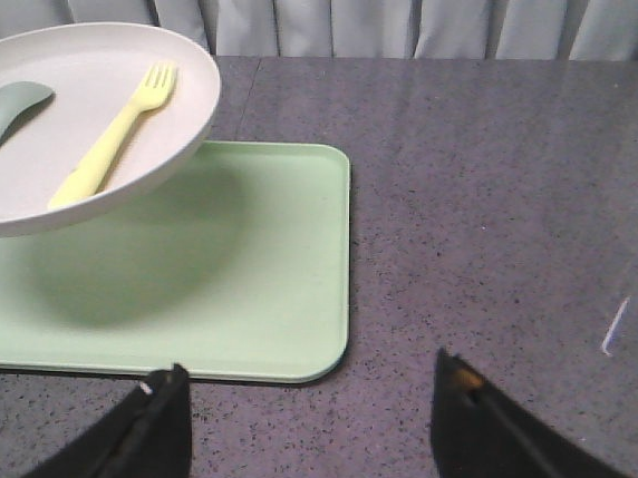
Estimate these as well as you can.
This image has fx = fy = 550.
Question: Supposing the image were spun a quarter turn twice, would the fork at (156, 86) lie to the right or left of the grey-green spoon at (12, 99)?
Options: left | right
Answer: left

Question: Answer false or true: the fork at (156, 86) is to the left of the grey-green spoon at (12, 99).
Options: true | false
Answer: false

Question: Sweeping your eyes across from the left edge, would the tray at (215, 275) be seen before or after the midpoint?
Options: before | after
Answer: before

Question: To put the tray at (215, 275) at the image centre by turning the camera, should the camera turn right or left?
Options: left | right
Answer: left

